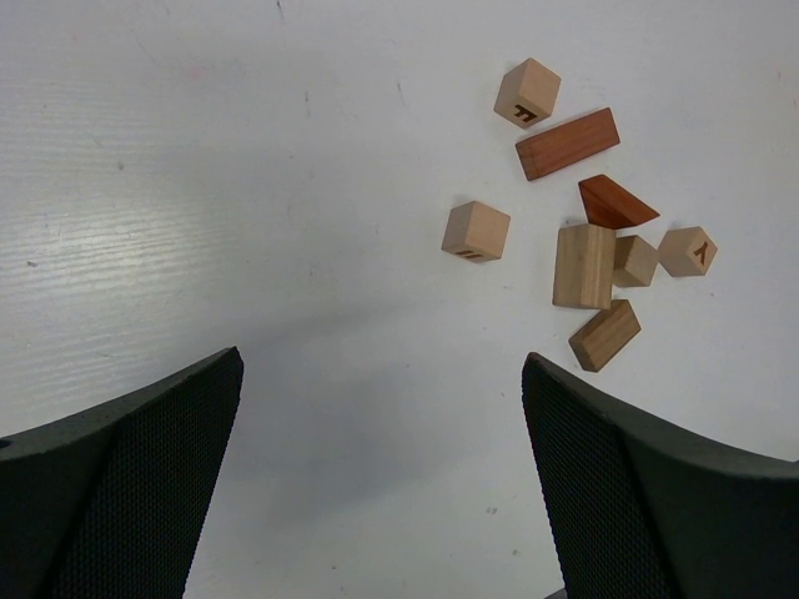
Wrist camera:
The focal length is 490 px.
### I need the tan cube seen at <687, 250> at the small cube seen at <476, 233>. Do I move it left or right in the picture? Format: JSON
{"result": "left"}

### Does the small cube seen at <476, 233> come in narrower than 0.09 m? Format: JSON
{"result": true}

